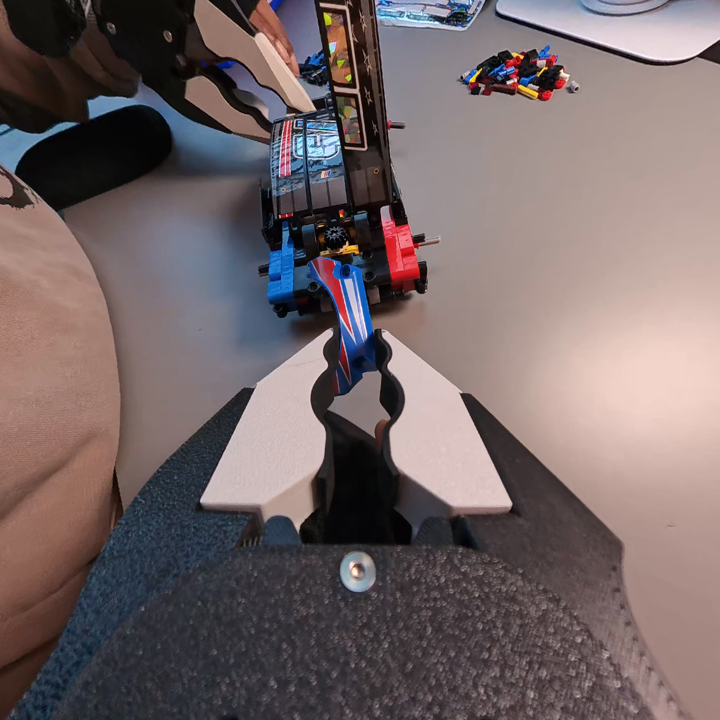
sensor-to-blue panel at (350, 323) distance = 5.7 inches
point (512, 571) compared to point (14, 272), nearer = Point (512, 571)
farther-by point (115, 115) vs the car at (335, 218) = 7.0 inches
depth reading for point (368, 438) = 6.8 inches
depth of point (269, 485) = 2.6 inches
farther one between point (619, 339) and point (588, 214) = Point (588, 214)
